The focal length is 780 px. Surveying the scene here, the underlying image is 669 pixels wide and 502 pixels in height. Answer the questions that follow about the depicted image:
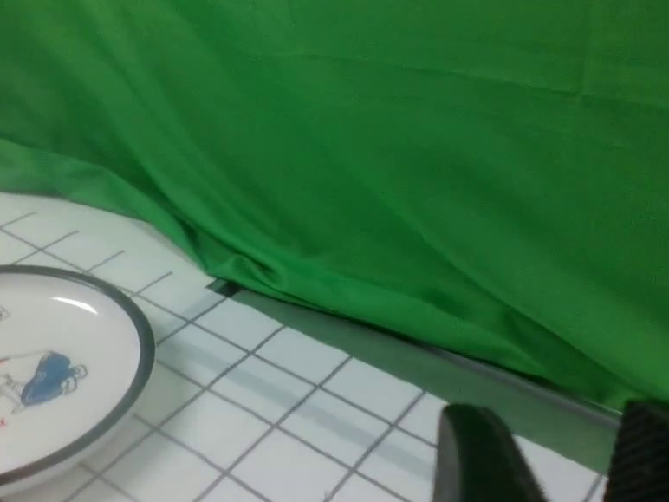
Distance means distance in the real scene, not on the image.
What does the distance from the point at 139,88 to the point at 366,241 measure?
0.670 ft

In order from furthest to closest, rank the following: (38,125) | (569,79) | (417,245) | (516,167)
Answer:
(38,125) → (417,245) → (516,167) → (569,79)

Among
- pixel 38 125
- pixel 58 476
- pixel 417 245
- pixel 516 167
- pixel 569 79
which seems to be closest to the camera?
pixel 58 476

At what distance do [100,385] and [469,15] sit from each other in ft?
0.899

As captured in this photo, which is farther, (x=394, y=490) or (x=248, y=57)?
(x=248, y=57)

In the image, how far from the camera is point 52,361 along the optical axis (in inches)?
16.98

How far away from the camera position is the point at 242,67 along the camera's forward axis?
49.9 centimetres

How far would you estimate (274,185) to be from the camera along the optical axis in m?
0.520

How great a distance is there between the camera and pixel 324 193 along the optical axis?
500mm

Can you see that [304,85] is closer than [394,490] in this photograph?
No

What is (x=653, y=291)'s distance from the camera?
41.7cm

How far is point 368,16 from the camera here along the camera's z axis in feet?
1.447

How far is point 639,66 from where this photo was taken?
1.248ft

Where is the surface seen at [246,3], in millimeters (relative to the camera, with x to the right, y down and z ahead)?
(-54, -152, 480)

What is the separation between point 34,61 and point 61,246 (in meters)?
0.167

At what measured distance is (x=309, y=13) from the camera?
46.0 cm

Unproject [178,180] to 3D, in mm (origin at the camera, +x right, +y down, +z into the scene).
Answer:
(-114, -51, 564)

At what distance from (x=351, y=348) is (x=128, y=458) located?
0.149 metres

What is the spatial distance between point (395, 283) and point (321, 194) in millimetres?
73

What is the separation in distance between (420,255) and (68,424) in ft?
0.732

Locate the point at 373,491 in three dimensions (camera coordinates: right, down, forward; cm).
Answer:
(1.8, 11.5, 37.9)

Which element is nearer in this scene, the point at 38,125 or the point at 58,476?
the point at 58,476

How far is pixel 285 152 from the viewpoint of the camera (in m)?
0.505
